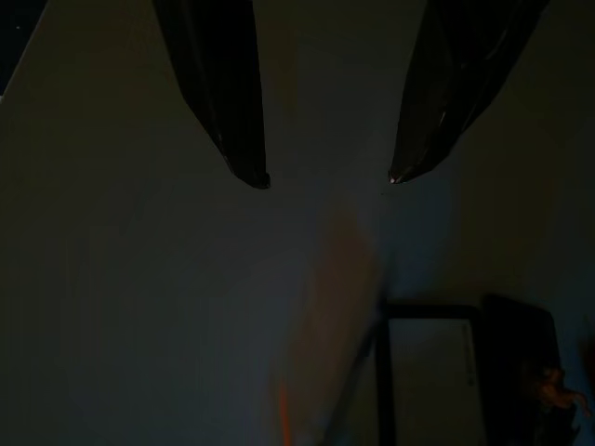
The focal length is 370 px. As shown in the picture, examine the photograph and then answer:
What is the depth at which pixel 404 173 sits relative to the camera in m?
0.10

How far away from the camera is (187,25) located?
61mm

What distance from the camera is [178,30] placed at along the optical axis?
0.06 metres

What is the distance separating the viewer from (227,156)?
8.9cm

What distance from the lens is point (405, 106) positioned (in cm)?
10.1

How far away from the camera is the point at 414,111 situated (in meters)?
0.09

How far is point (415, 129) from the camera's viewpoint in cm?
9.0

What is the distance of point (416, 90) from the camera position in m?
0.09

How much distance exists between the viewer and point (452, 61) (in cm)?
7.0
